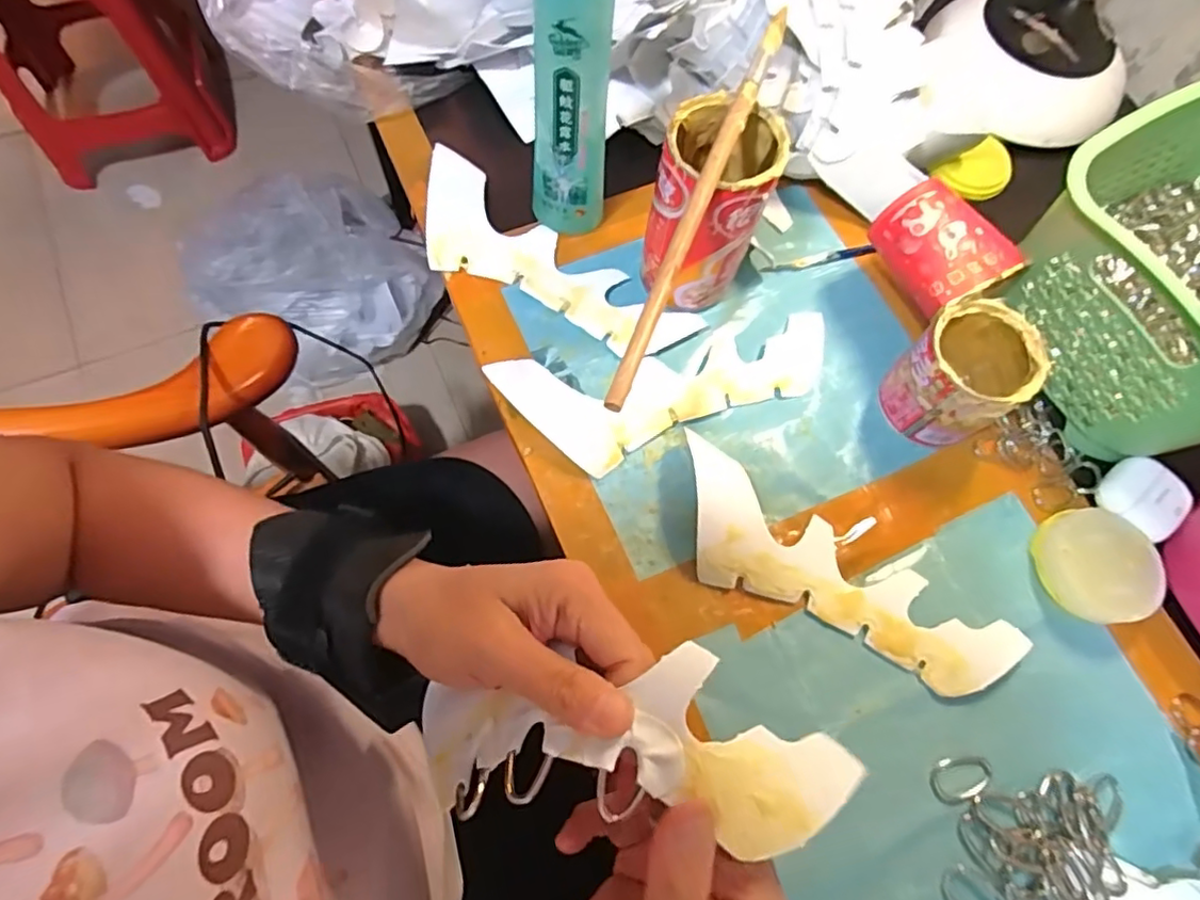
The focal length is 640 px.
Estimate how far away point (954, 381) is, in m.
0.364
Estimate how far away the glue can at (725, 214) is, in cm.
39.6
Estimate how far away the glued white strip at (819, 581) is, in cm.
37.3
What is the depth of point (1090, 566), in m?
0.376
